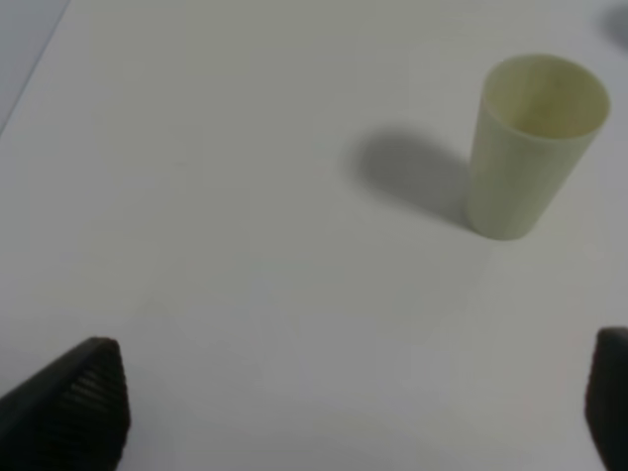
What's the distance from my viewpoint to the spot at 371,321? about 35.4 centimeters
What's the distance from my viewpoint to the spot at 586,451? about 31.1 centimeters
What's the distance from my viewpoint to the spot at 347,294? about 36.5 centimeters
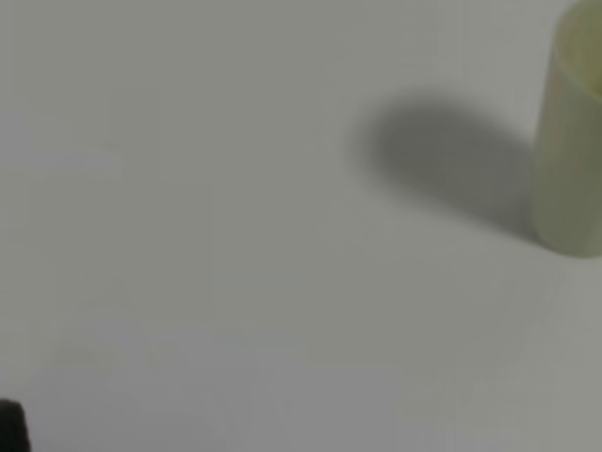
What's the distance from my viewpoint to the spot at 543,273? about 38.2 centimeters
What's the distance from my viewpoint to the spot at 570,83? about 31.0 centimeters
What's the distance from my viewpoint to the spot at 101,358? about 35.8 centimeters
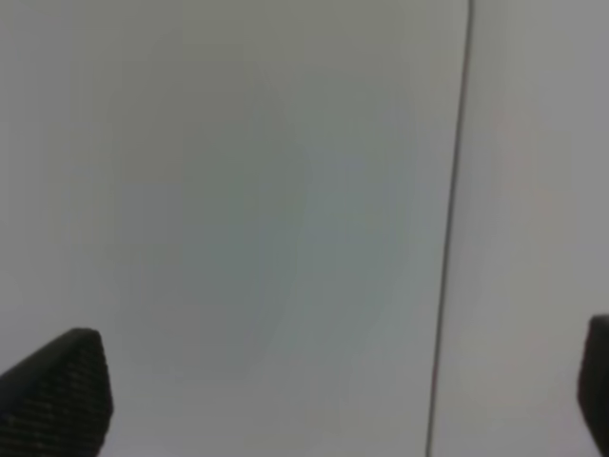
What's the distance from my viewpoint to the spot at 595,403? about 11.8 centimeters
What's the distance from my viewpoint to the spot at 593,338? about 11.8 centimeters
What's the distance from my viewpoint to the spot at 69,428? about 10.6 centimeters
